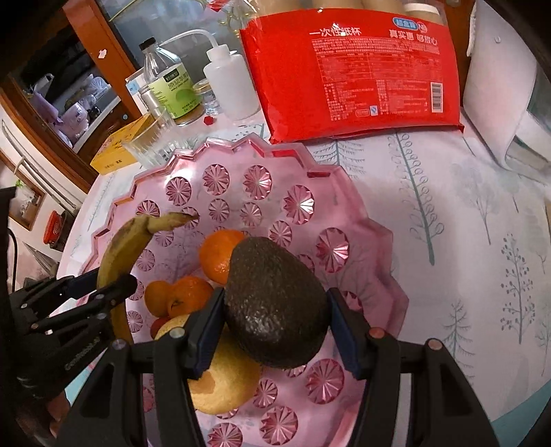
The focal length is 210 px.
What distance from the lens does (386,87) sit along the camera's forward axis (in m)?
0.16

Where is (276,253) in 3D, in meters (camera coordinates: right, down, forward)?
(0.000, 0.009, 0.111)

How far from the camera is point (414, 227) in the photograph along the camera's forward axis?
0.17 meters

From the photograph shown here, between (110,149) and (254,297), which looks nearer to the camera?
(254,297)

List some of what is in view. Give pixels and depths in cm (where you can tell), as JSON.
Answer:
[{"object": "spotted yellow banana", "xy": [121, 251], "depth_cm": 13.9}, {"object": "yellow pear-like fruit", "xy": [224, 382], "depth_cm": 9.3}, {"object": "pink cut-glass bowl", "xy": [344, 248]}, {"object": "dark avocado", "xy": [276, 303], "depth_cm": 9.2}, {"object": "tree-print tablecloth", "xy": [465, 224]}]

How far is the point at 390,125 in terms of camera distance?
19.6cm

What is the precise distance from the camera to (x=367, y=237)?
109 millimetres

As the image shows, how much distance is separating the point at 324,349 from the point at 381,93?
245 mm

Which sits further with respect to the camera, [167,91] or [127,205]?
[167,91]

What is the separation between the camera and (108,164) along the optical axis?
335 mm

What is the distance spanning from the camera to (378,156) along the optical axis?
21.1 cm

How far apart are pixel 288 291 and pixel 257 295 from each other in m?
0.01

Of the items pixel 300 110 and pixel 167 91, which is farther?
pixel 167 91

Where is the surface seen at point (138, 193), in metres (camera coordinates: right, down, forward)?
(-0.146, -0.046, 0.184)

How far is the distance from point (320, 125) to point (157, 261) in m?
0.23

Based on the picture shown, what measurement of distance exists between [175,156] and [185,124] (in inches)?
8.54

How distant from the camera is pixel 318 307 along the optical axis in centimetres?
9.6

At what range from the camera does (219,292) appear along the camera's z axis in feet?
0.36
